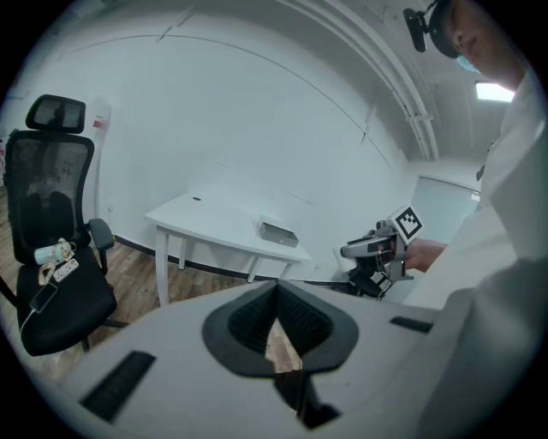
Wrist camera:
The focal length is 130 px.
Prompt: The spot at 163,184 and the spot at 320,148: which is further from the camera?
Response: spot at 320,148

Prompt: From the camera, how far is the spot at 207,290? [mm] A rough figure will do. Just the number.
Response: 983

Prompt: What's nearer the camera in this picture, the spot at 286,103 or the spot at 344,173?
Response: spot at 286,103

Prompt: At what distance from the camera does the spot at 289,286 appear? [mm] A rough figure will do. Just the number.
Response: 97

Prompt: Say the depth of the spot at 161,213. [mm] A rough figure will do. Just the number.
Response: 482

